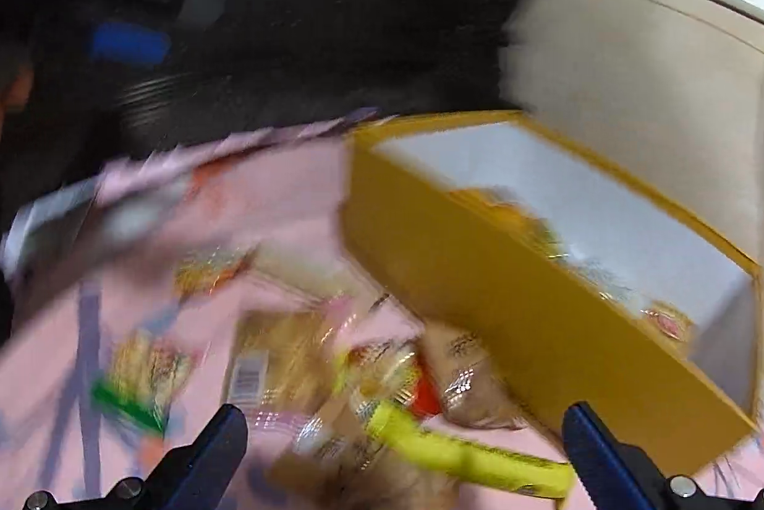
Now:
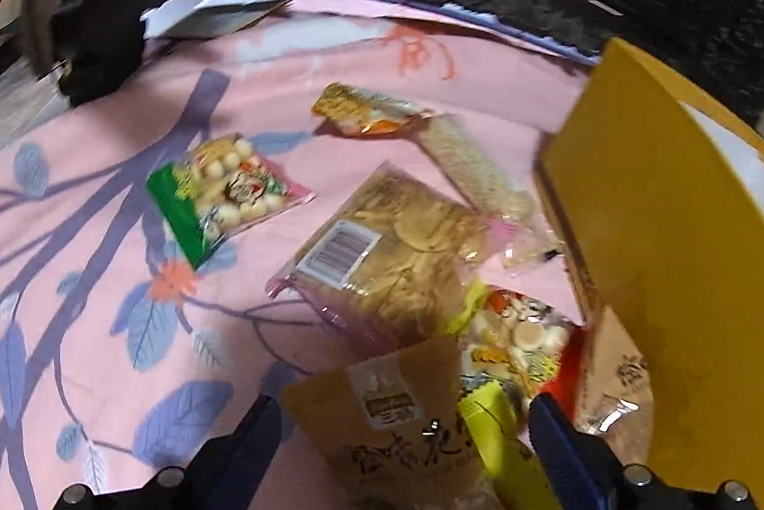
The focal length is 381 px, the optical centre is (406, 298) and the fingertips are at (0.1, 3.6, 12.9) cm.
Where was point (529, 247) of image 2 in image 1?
[362, 307]
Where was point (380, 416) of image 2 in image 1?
[324, 458]
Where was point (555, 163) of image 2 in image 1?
[355, 232]
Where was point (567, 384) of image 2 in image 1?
[426, 379]
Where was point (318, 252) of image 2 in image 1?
[235, 387]
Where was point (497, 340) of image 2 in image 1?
[370, 376]
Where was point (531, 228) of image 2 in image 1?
[357, 294]
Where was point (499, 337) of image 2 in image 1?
[371, 373]
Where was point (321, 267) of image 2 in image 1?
[241, 394]
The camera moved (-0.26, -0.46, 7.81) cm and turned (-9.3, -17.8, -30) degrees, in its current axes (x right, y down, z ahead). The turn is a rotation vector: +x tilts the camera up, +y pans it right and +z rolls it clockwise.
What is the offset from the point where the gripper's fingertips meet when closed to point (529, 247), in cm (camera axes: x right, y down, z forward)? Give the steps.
Same point in image 1: (362, 307)
Lens distortion: too large to triangulate
Depth by eye ≈ 20.4 cm
Right of the camera ≈ 6.9 cm
Down from the camera ≈ -2.8 cm
Offset = (right, down, depth) − fingertips = (6.9, -2.8, 20.4) − (0.1, 3.6, 12.9) = (6.8, -6.4, 7.5) cm
Between the fingers? no
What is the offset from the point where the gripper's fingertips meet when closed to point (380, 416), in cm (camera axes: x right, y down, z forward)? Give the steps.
Same point in image 1: (324, 458)
Lens distortion: too large to triangulate
Depth by eye ≈ 12.1 cm
Right of the camera ≈ -0.9 cm
Down from the camera ≈ 3.9 cm
Offset = (right, down, depth) − fingertips = (-0.9, 3.9, 12.1) − (0.1, 3.6, 12.9) = (-1.0, 0.3, -0.8) cm
Between the fingers? yes
